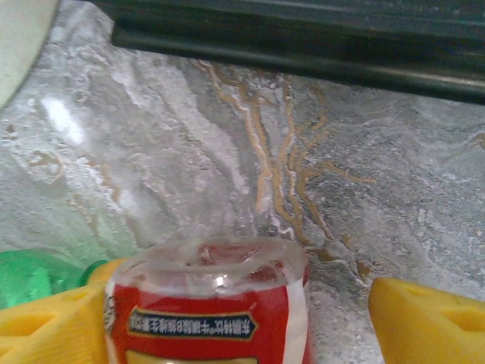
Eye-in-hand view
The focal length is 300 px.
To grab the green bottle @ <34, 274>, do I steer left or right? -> left
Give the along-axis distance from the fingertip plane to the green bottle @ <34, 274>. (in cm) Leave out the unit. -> 1.6
